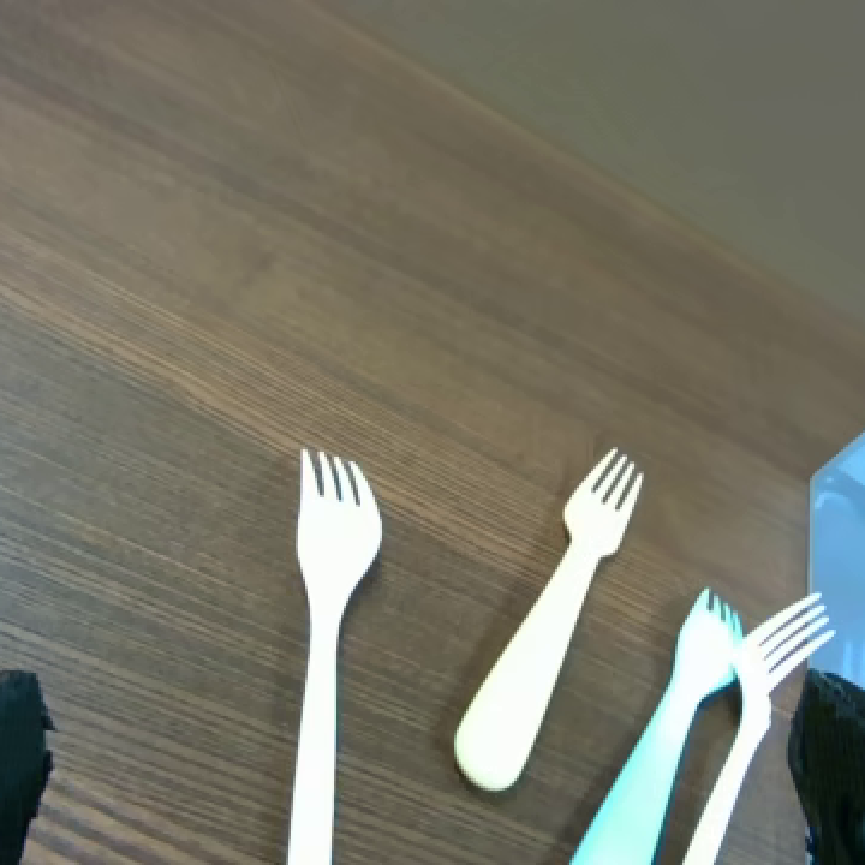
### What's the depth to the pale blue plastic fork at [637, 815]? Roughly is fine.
The image puts the pale blue plastic fork at [637, 815] at a depth of 235 mm.

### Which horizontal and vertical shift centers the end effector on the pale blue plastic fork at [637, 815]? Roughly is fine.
Depth aside, aligning with the pale blue plastic fork at [637, 815] needs a move of 66 mm to the right and 135 mm down.

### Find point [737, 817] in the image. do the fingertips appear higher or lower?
In the image, the fingertips appear higher than point [737, 817].

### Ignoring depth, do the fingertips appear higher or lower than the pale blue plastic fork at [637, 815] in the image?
In the image, the fingertips appear higher than the pale blue plastic fork at [637, 815].

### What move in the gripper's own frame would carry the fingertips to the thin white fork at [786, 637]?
In gripper coordinates, the offset from the fingertips to the thin white fork at [786, 637] is 143 mm to the right, 132 mm down and 166 mm forward.

